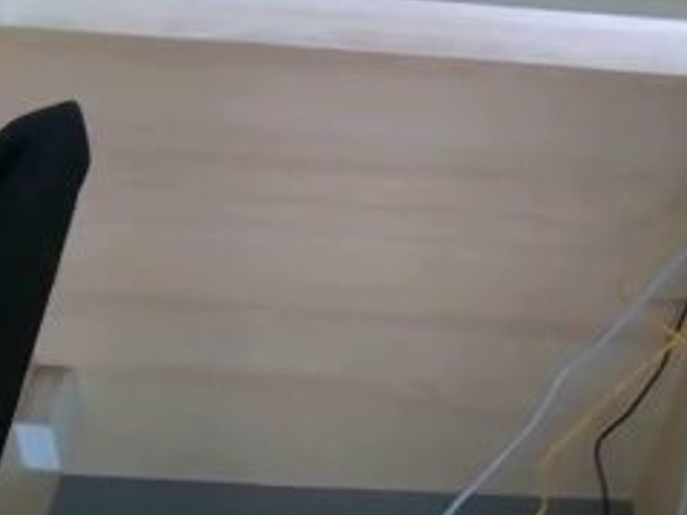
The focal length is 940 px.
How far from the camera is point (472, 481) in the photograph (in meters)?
1.149

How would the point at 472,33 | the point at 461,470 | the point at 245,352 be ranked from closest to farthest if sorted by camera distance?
1. the point at 472,33
2. the point at 245,352
3. the point at 461,470

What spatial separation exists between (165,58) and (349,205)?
0.218 meters

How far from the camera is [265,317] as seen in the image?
990 millimetres

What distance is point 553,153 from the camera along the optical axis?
2.700 feet

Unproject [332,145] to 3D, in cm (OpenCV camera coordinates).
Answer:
(-0.7, -10.0, 83.0)

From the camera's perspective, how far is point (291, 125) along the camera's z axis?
2.679 ft

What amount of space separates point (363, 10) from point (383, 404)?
865 millimetres

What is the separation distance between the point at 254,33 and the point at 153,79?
55.9 cm

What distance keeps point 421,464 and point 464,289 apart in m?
0.307

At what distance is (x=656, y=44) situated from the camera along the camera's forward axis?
252 millimetres

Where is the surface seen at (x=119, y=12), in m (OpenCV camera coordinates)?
(-0.060, -0.066, 0.252)

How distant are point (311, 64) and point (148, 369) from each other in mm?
441

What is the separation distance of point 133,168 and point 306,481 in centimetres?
51.4

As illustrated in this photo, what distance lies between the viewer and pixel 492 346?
1006 millimetres

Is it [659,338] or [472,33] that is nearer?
[472,33]

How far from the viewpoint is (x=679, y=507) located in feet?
3.291

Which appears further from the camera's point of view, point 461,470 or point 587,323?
point 461,470

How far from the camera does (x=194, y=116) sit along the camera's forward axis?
814mm

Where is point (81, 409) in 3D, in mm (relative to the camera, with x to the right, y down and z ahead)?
(-297, 174, 1114)

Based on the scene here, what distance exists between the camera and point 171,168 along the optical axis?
856mm

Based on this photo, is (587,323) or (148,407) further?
(148,407)

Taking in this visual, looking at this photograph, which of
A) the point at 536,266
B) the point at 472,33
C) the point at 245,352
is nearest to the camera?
the point at 472,33
